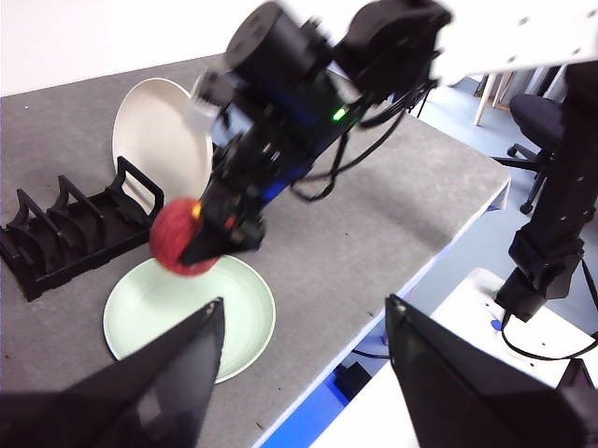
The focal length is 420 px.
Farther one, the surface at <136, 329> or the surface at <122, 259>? surface at <122, 259>
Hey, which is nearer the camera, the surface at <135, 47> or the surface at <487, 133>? surface at <135, 47>
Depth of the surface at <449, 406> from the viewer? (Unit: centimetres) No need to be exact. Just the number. 9
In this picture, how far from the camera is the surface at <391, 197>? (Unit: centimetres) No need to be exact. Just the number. 82
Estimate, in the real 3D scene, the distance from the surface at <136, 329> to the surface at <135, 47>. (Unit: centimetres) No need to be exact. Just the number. 72
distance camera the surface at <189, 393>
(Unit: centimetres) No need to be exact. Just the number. 10
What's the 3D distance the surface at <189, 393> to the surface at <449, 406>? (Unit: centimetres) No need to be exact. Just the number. 6
